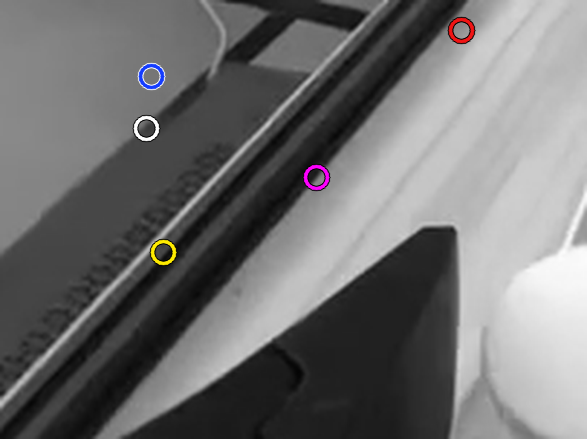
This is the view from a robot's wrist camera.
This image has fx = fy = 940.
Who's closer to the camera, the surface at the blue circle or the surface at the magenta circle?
the surface at the magenta circle
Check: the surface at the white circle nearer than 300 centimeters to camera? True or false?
true
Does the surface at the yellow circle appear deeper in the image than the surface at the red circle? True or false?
false
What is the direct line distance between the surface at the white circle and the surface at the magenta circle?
151.6 centimeters
